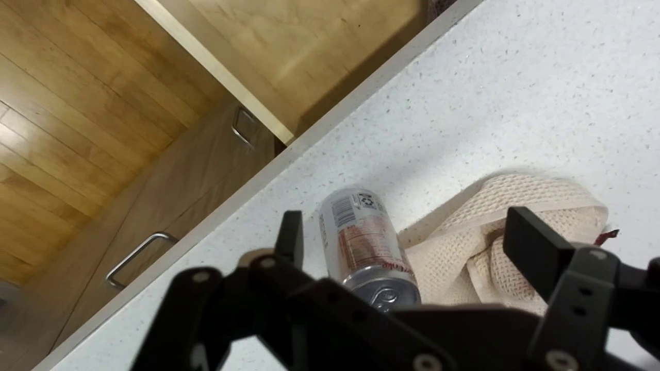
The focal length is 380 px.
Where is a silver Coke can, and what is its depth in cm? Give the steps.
Location: (366, 242)
Endpoints: (327, 269), (397, 238)
Size in the image = √((397 - 327)² + (269 - 238)²) = 77 px
Actual size ≈ 5.2 cm
Depth = focal length × actual size / size in the image = 380 × 5.2 / 77 = 25.7 cm
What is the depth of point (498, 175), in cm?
32.1
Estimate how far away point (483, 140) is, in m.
0.301
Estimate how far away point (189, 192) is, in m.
0.559
